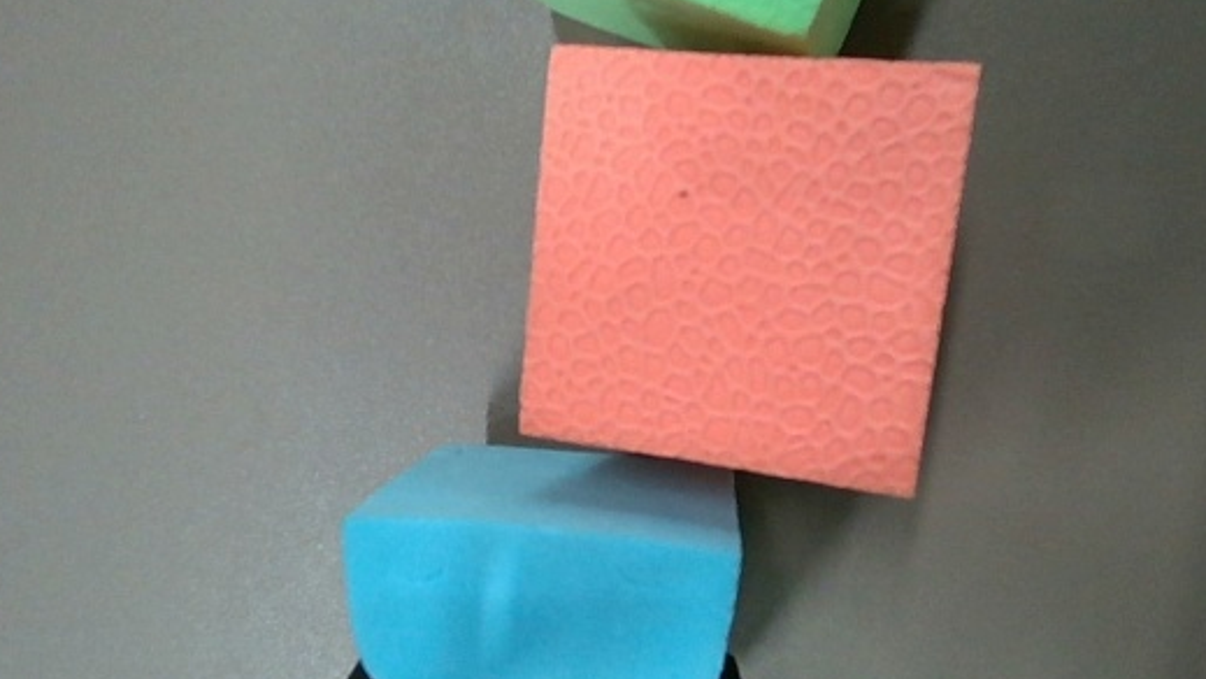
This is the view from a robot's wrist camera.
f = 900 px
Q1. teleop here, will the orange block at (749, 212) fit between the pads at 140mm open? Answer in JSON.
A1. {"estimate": true}

